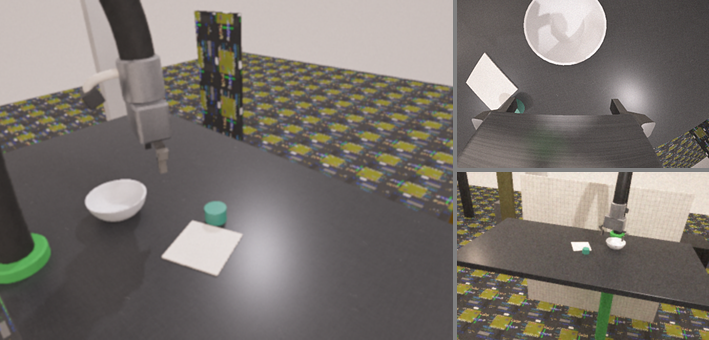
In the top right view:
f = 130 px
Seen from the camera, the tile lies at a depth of 230 millimeters.
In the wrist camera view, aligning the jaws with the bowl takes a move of 0 millimeters right and 80 millimeters up.
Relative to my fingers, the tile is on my left.
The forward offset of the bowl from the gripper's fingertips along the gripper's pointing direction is 86 millimeters.
